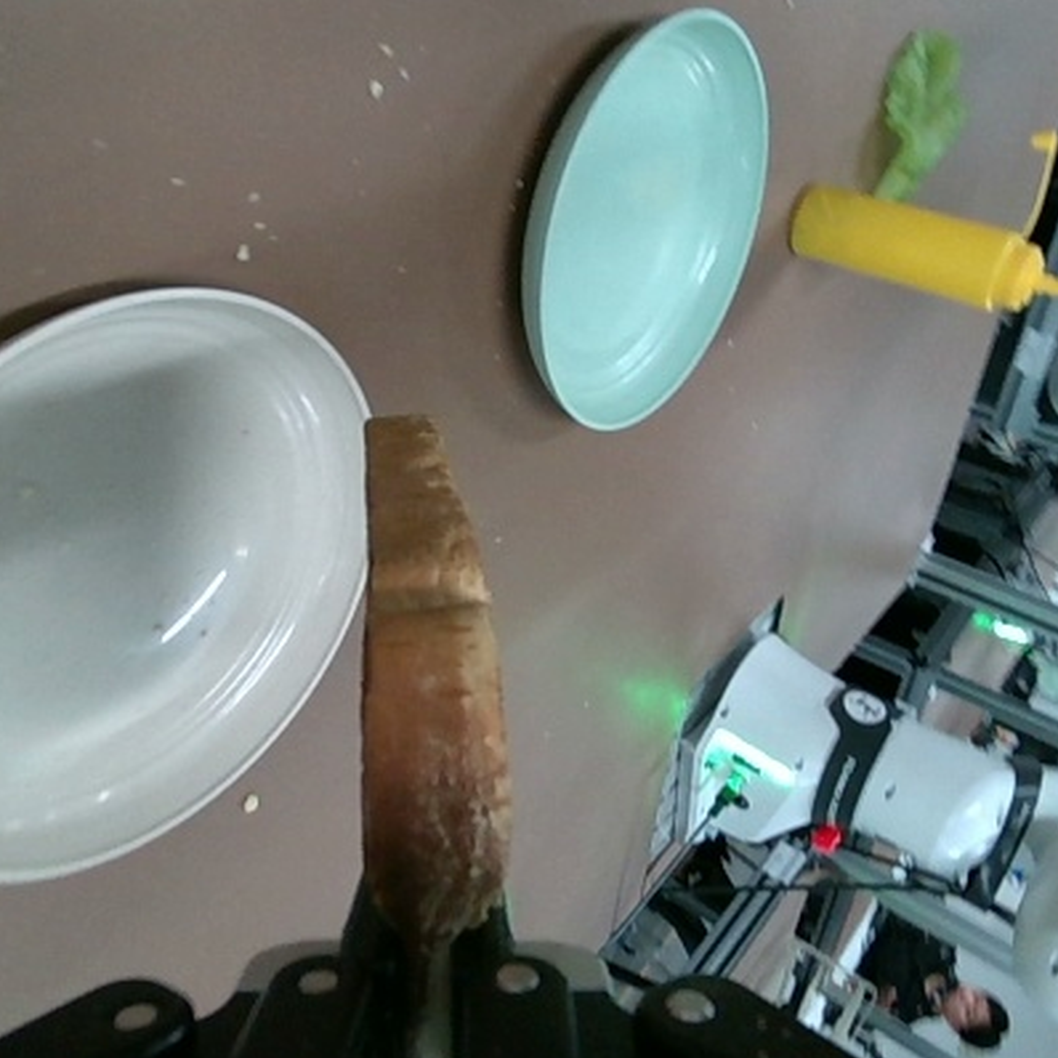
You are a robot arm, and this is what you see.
The bread slice at (434, 756) lies at roughly 12.5 centimeters from the camera.
The physical width of the bread slice at (434, 756) comes out to 1.7 centimeters.
The distance between the camera and the blue plate at (647, 198) comes out to 52.5 centimeters.
